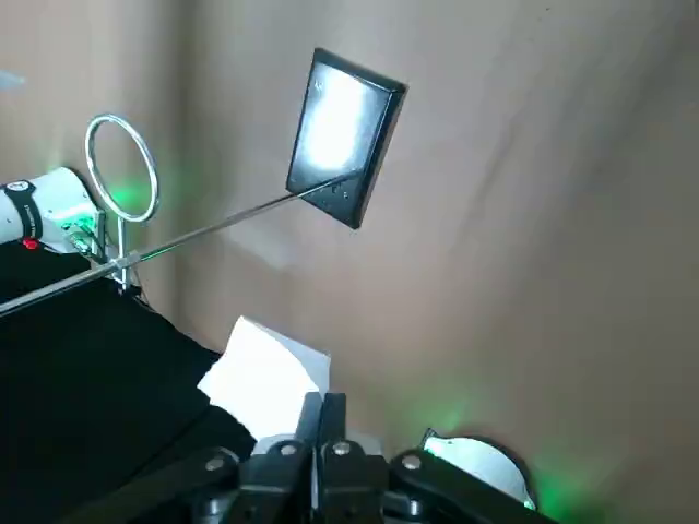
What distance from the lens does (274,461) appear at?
10.2 cm

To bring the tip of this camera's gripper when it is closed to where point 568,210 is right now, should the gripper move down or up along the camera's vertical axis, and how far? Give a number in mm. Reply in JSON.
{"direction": "up", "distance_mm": 114}

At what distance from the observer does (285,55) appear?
0.57 m

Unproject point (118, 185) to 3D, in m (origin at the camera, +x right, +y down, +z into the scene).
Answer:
(-0.499, -0.169, 0.902)

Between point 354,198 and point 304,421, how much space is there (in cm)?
48.5

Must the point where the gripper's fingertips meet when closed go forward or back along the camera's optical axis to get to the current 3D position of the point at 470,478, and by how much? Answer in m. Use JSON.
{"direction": "back", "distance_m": 0.059}

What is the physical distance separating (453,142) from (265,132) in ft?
0.96

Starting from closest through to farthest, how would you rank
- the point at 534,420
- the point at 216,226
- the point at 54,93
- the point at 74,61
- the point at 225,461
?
1. the point at 225,461
2. the point at 216,226
3. the point at 534,420
4. the point at 74,61
5. the point at 54,93

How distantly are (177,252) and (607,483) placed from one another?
2.781ft

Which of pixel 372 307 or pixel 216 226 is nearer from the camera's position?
pixel 216 226

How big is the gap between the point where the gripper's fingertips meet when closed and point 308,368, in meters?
0.02

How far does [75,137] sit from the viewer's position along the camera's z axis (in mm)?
912

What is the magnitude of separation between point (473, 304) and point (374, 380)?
0.25m

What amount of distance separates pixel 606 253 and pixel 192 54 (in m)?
0.65

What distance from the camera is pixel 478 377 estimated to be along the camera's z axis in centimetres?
62.0

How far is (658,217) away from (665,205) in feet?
0.04

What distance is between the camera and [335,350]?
0.76 metres

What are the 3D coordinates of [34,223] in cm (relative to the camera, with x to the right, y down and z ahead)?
(-67.6, -8.7, 89.6)

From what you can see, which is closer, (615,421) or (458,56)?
(458,56)

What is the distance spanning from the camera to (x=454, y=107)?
48.7 cm

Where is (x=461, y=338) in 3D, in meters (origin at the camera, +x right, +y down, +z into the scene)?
(0.159, 0.108, 0.609)

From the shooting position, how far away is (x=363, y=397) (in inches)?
30.24

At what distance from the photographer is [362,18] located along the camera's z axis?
500 millimetres

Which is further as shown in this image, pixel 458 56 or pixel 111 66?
pixel 111 66

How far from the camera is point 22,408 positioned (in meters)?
0.80

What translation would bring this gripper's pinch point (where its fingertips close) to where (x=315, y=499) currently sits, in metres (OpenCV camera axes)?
(-0.001, 0.010, -0.041)

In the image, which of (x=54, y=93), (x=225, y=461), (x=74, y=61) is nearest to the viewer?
(x=225, y=461)
